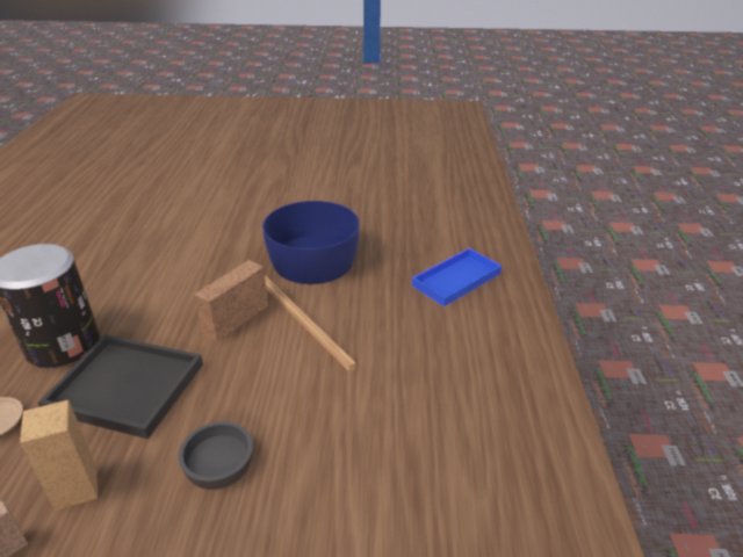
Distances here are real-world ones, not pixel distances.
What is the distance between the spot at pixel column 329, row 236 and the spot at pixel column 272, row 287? about 13 cm
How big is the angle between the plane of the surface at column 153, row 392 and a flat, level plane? about 0°
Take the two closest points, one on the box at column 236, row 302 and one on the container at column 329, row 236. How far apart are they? about 4 cm
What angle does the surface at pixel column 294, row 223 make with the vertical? about 8°
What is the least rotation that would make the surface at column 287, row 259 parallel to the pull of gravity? about 5°
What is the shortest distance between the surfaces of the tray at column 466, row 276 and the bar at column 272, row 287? about 14 cm
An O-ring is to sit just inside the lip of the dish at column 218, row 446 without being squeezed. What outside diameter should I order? about 5 cm
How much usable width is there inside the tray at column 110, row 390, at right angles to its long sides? about 9 cm
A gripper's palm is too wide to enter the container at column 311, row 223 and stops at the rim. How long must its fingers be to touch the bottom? about 5 cm
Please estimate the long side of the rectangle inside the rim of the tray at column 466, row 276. about 10 cm
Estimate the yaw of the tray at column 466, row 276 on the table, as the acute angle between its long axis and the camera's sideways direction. about 41°
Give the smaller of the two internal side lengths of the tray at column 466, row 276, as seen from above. about 5 cm
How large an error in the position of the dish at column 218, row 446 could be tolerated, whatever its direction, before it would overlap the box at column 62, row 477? about 7 cm
